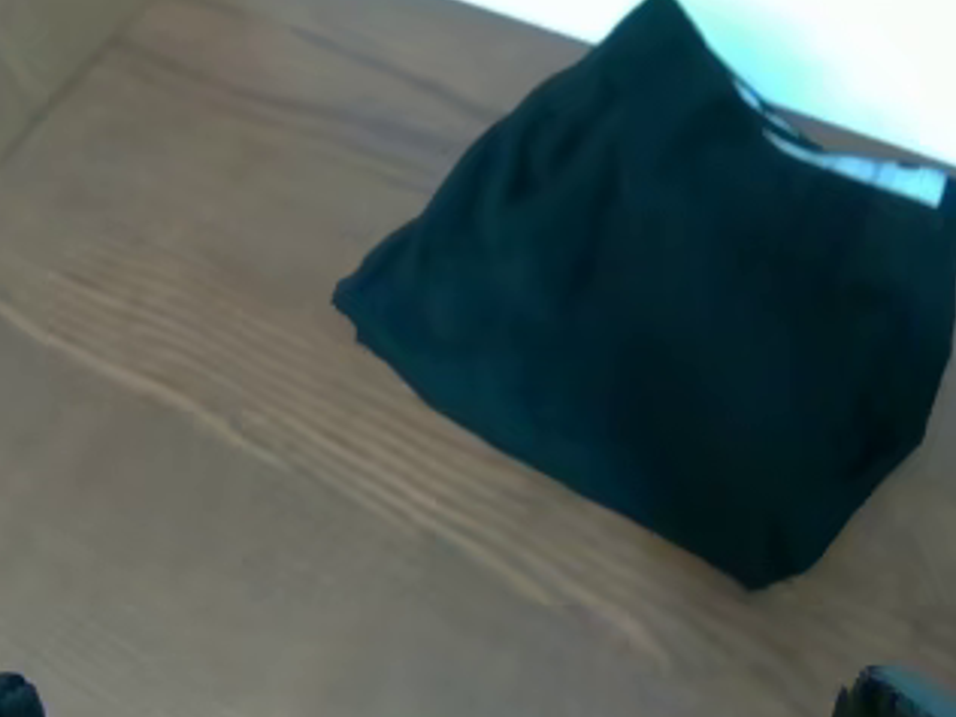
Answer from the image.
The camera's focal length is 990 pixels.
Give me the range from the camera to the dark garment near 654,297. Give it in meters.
0.526 meters
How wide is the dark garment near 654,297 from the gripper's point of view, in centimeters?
28.3 centimeters
